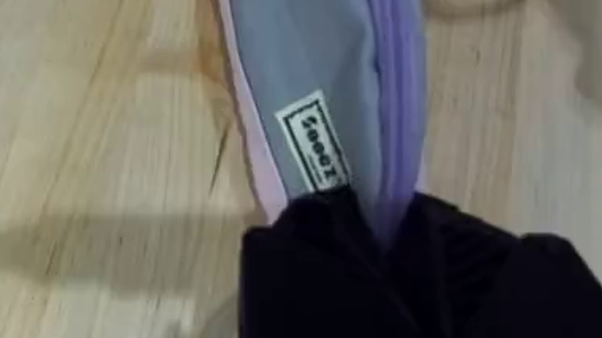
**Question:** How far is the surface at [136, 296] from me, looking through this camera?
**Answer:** 24.0 cm

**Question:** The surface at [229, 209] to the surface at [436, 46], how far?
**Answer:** 13.2 cm

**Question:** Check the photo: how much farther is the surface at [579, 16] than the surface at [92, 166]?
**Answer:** 6.6 cm

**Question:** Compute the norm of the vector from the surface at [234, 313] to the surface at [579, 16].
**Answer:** 23.1 cm

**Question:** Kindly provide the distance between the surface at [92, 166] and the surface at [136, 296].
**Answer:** 6.1 cm

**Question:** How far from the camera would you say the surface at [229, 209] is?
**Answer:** 25.6 cm

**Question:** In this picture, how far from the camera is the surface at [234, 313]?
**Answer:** 24.6 cm

